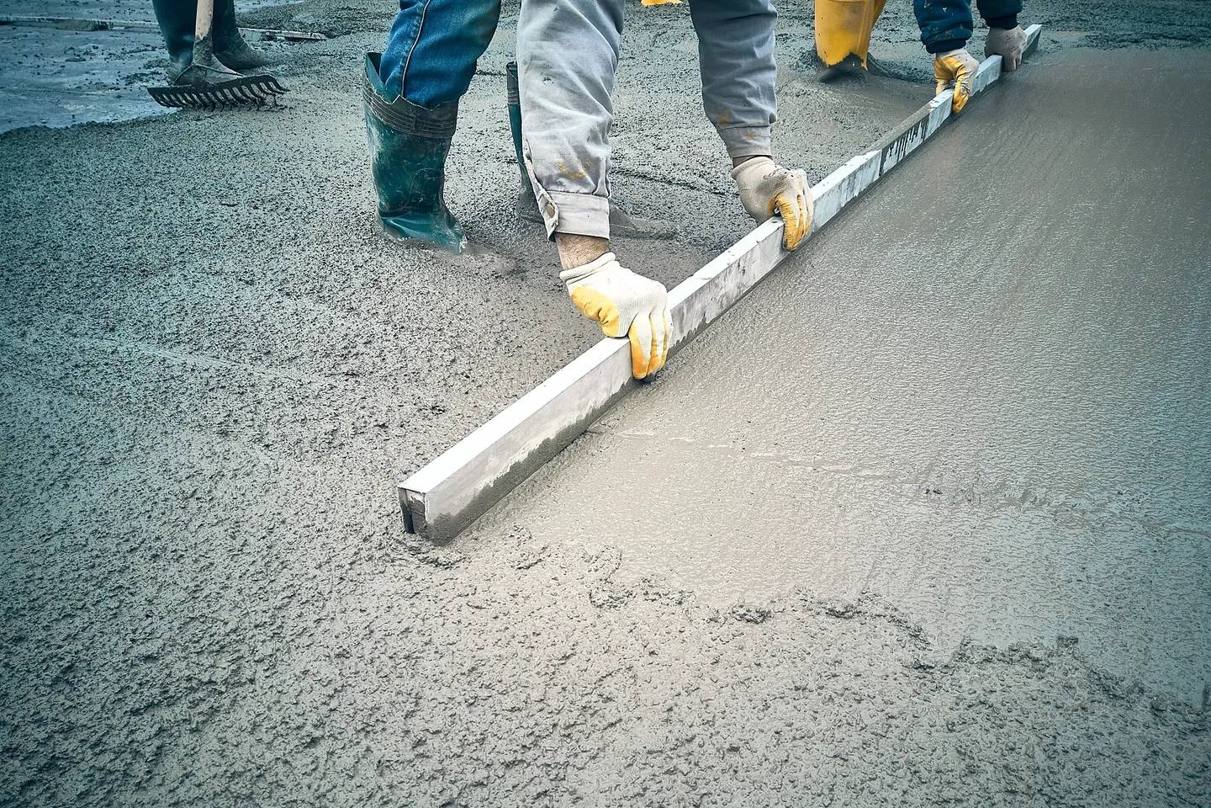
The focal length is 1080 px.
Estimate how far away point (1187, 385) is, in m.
1.566
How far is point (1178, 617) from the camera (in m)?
1.196
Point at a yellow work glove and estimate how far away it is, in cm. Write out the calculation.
Position in the image: (624, 309)
Endpoints: (584, 265), (668, 358)
Apparent span = sqrt((668 - 584)**2 + (358 - 265)**2) = 125 px
Physical span ~ 17.7 cm
Depth = focal length * physical span / apparent span = 1080 * 17.7 / 125 = 152.9 cm
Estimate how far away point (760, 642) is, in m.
1.175
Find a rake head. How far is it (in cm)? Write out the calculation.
Position in the image: (220, 93)
Endpoints: (153, 97), (285, 90)
Apparent span = sqrt((285 - 153)**2 + (97 - 90)**2) = 132 px
Physical span ~ 35.0 cm
Depth = focal length * physical span / apparent span = 1080 * 35.0 / 132 = 286.4 cm
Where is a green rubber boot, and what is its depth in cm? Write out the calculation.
Position in the image: (410, 162)
Endpoints: (379, 54), (435, 245)
Apparent span = sqrt((435 - 379)**2 + (245 - 54)**2) = 199 px
Physical span ~ 36.5 cm
Depth = focal length * physical span / apparent span = 1080 * 36.5 / 199 = 198.1 cm
